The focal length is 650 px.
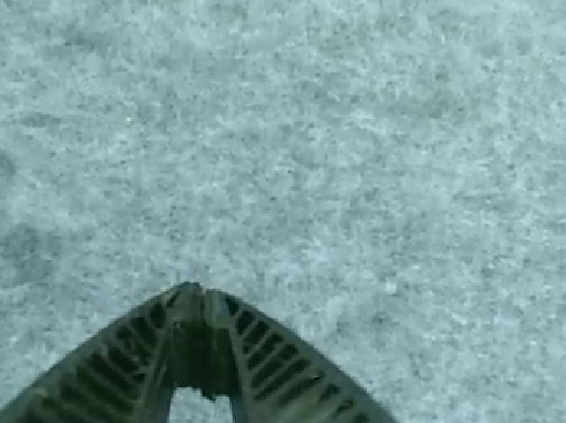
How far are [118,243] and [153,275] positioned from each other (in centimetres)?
1.0

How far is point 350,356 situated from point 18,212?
0.08 metres

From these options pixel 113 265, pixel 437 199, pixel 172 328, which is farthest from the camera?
pixel 437 199

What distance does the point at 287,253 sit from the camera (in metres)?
0.15

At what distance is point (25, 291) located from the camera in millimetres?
132

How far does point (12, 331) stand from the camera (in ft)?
0.43

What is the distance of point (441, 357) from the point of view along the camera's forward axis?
15.4 centimetres

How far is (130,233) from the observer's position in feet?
0.46

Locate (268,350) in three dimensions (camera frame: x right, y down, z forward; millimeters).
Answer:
(-2, 22, 106)

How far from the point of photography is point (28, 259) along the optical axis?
0.438ft

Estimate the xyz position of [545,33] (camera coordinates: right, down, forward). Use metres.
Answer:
(0.070, -0.048, 0.176)

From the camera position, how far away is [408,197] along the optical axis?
6.22 inches

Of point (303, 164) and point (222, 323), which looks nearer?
point (222, 323)

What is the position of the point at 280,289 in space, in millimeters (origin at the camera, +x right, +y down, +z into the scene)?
(-1, 18, 147)

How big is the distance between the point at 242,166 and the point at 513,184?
0.07 meters

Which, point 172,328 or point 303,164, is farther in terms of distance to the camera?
point 303,164

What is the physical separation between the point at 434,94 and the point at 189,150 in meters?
0.06

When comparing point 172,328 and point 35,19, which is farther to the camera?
point 35,19

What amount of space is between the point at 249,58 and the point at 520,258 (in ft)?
0.27

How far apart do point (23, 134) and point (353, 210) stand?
7.6 cm

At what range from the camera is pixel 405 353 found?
152 mm

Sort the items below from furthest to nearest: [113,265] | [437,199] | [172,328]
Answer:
[437,199]
[113,265]
[172,328]

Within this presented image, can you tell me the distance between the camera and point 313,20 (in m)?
0.16
